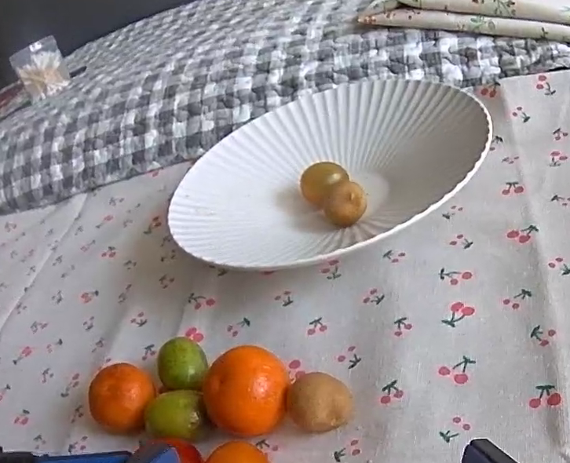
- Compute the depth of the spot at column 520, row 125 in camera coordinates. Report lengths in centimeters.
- 39.1 centimeters
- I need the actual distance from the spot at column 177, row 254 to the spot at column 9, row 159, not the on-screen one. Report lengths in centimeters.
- 33.6 centimeters
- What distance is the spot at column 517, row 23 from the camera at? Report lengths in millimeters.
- 442 millimeters
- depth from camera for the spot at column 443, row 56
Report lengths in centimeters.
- 46.1 centimeters
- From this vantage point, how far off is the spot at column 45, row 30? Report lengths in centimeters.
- 109.8 centimeters
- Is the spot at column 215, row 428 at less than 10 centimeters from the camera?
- no
